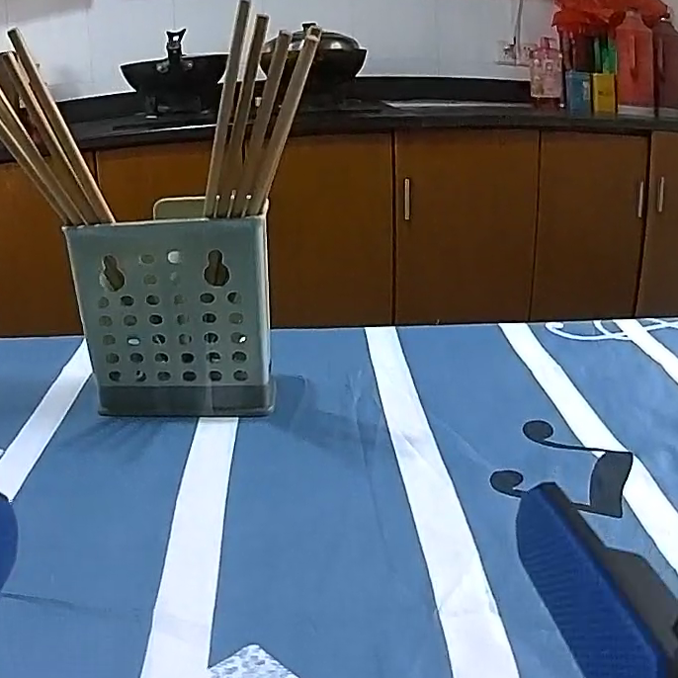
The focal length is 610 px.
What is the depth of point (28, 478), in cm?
36.1
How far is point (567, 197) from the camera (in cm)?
153.0
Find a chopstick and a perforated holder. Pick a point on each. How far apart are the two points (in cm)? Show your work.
Chopstick: pixel (70, 155), depth ≈ 34.4 cm
Perforated holder: pixel (174, 298), depth ≈ 39.7 cm
Offset in the image plane ≈ 10.3 cm
Depth offset = 39.7 - 34.4 = 5.3 cm
Total distance = √(offset in the image plane² + depth offset²) = √(10.3² + 5.3²) = 11.6 cm
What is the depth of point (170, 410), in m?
0.433
